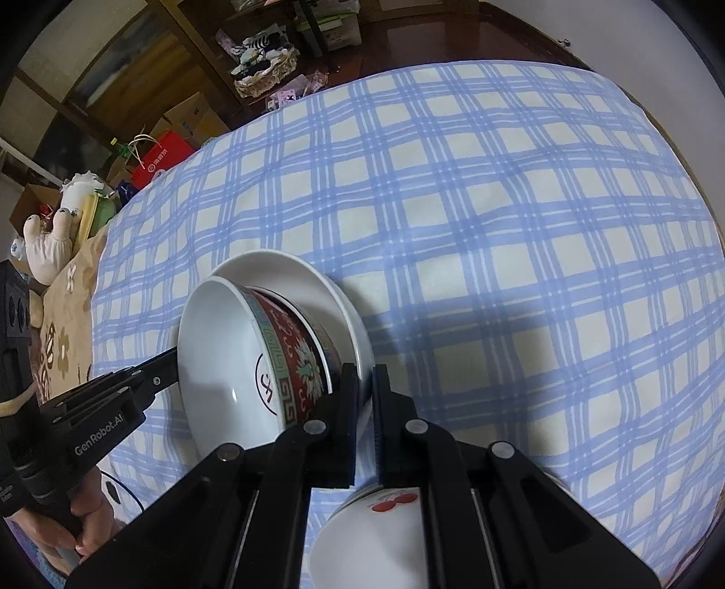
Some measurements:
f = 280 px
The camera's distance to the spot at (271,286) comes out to 16.0 centimeters.
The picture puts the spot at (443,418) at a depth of 15.3 centimeters.
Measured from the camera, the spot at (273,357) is 10.2 centimeters away.
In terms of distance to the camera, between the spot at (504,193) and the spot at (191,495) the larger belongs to the spot at (504,193).
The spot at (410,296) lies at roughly 17.5 centimeters from the camera.
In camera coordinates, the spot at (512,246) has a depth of 16.6 centimeters.
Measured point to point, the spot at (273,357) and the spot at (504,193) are 18.8 centimeters apart.
